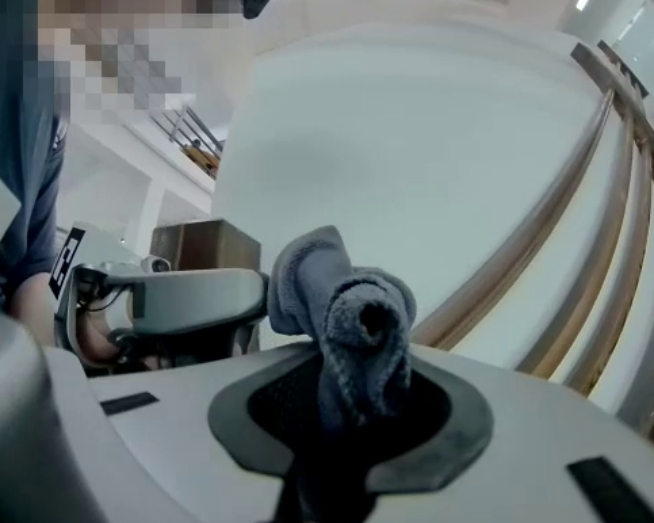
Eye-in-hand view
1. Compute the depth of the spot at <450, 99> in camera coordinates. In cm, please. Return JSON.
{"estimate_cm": 40.7}
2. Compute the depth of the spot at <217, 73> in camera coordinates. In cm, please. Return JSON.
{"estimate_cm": 290.2}
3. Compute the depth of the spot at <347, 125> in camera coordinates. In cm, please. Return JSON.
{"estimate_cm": 43.9}
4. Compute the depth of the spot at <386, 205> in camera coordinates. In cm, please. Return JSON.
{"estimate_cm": 38.9}
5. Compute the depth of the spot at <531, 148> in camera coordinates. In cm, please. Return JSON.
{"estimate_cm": 34.8}
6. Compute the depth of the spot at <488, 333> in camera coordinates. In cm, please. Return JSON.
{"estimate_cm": 30.4}
